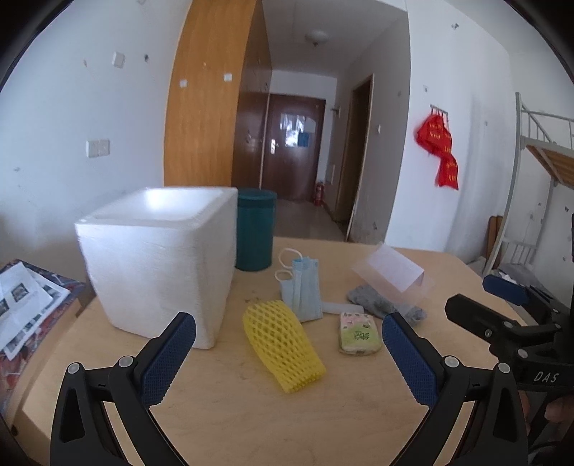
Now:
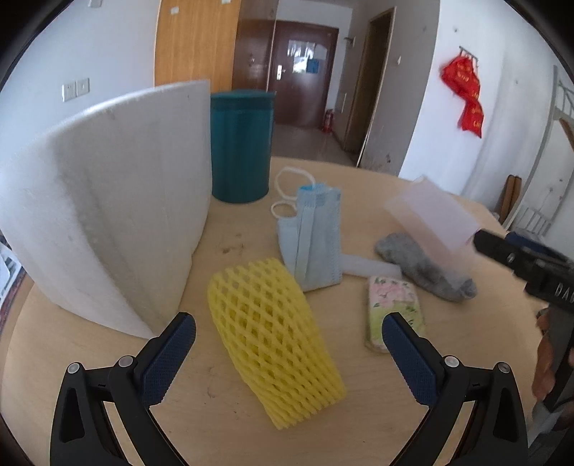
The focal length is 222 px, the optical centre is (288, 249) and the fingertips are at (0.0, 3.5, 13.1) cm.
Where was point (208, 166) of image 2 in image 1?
[234, 249]
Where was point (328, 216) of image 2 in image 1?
[310, 277]
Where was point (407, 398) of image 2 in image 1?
[371, 381]
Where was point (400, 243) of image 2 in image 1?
[363, 291]
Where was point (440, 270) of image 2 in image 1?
[391, 304]
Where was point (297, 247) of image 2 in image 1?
[293, 298]
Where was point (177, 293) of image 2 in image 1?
[218, 323]
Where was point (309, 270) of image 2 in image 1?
[300, 311]
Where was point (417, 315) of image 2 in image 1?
[372, 331]
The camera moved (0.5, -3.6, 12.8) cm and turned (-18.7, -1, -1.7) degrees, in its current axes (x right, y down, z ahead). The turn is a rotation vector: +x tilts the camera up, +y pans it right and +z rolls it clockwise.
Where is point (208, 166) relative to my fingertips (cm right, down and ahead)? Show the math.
Match in image 1: (234, 249)
Lens distortion: too large to triangulate
Depth by eye ~ 21.9 cm
Right of the camera ~ -8.7 cm
Down from the camera ~ -9.1 cm
From the fingertips = (right, down, depth) - fingertips = (-8.7, -9.1, 21.9) - (0.0, 3.5, 13.1) = (-8.7, -12.6, 8.8) cm
If I closed now, would that point be between the fingertips? no
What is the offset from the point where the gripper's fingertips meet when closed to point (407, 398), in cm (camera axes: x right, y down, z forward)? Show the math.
Match in image 1: (371, 381)
Lens distortion: too large to triangulate
Depth by eye ~ 12.9 cm
Right of the camera ~ 9.6 cm
Down from the camera ~ 12.1 cm
From the fingertips = (right, down, depth) - fingertips = (9.6, 12.1, 12.9) - (0.0, 3.5, 13.1) = (9.6, 8.6, -0.2) cm
If I closed now, would that point be between the fingertips? no
